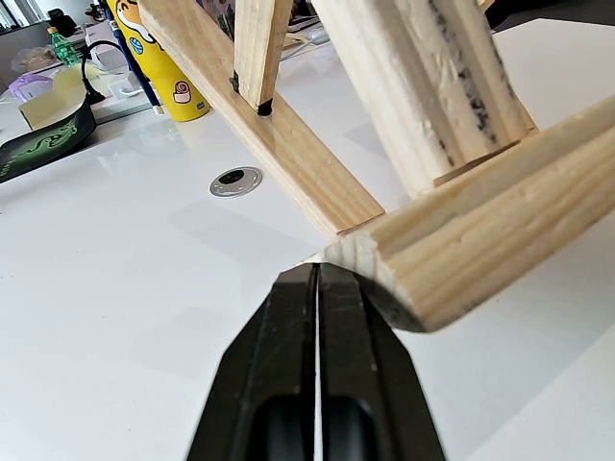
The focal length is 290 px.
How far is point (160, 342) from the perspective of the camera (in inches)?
7.55

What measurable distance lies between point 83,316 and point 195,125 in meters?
0.365

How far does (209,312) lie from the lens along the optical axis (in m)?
0.202

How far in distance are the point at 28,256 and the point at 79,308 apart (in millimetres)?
131

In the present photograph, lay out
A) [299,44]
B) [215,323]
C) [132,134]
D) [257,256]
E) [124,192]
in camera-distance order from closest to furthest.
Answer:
[215,323] → [257,256] → [124,192] → [132,134] → [299,44]

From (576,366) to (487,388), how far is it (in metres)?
0.044

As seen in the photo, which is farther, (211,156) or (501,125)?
(211,156)

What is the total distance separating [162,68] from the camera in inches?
17.36

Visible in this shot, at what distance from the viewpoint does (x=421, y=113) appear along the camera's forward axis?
8.3cm

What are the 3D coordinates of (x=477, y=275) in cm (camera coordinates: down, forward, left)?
(0.6, 7.8, -4.4)

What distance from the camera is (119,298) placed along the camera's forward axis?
228 millimetres

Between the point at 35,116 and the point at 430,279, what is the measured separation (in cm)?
95.2

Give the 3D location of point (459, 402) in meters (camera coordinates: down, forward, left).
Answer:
(0.071, 0.138, -0.069)

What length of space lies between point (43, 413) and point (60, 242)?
19.7 cm

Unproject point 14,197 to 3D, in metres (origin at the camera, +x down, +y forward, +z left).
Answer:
(-0.078, 0.411, 0.426)

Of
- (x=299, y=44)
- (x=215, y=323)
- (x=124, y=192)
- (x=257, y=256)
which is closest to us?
(x=215, y=323)

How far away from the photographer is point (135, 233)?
0.946 feet

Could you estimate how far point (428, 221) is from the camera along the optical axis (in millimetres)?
78

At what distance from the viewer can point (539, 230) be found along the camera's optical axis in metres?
0.081

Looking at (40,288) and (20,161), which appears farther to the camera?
(20,161)

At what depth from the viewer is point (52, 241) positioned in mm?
306

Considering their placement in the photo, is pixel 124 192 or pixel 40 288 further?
pixel 124 192

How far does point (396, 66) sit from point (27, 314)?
1.029ft
